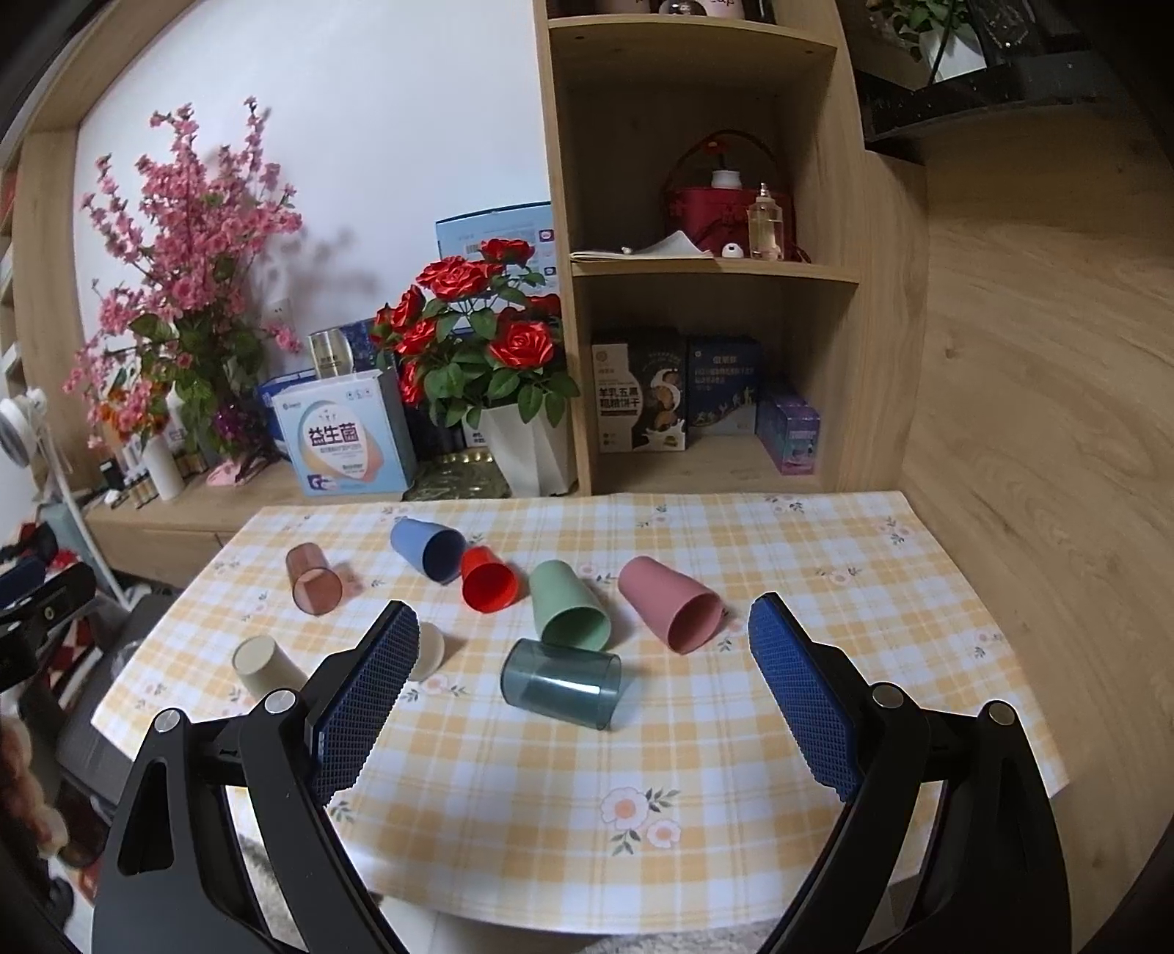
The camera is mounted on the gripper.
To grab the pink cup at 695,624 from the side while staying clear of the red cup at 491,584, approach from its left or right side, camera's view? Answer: right
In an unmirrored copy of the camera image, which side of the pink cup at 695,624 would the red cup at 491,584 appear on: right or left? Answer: left
